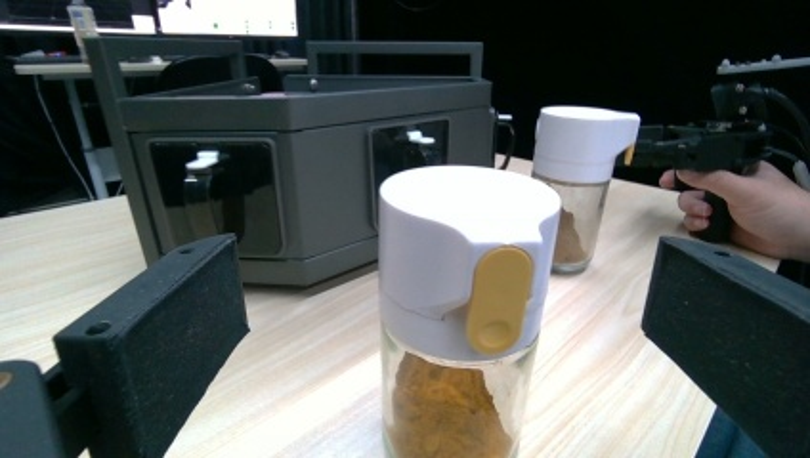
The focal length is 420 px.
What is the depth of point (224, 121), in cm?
25.8
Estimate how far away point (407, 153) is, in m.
0.306
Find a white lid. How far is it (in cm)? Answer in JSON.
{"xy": [583, 134], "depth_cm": 29.4}
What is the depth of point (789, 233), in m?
0.356
